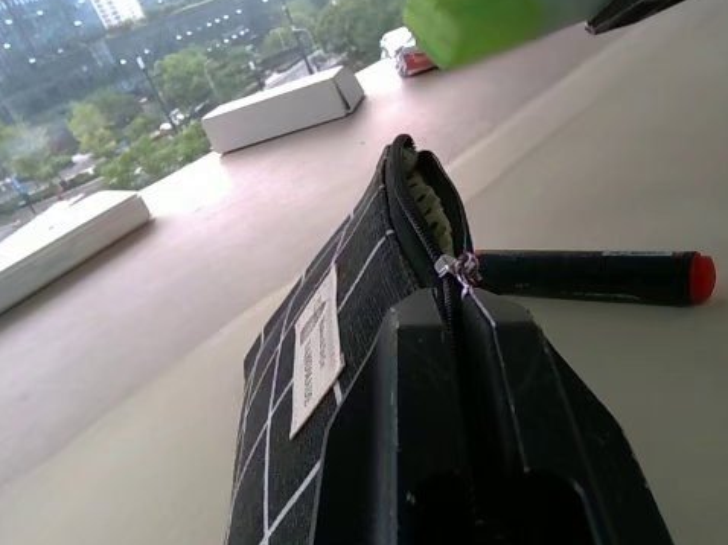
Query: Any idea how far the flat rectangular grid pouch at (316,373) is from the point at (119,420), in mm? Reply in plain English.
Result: The flat rectangular grid pouch at (316,373) and the point at (119,420) are 172mm apart.
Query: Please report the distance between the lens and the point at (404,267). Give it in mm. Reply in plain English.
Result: Measured from the camera, the point at (404,267) is 127mm away.
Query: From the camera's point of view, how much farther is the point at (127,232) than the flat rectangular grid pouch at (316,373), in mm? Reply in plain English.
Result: The offset in depth of the point at (127,232) relative to the flat rectangular grid pouch at (316,373) is 407mm.
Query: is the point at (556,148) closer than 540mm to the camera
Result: yes
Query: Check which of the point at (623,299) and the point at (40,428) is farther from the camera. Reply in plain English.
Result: Given the point at (623,299) and the point at (40,428), the farther one from the lens is the point at (40,428).
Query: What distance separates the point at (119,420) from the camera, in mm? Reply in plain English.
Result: The depth of the point at (119,420) is 284mm.
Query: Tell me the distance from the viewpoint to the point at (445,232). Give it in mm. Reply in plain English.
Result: The point at (445,232) sits 135mm from the camera.
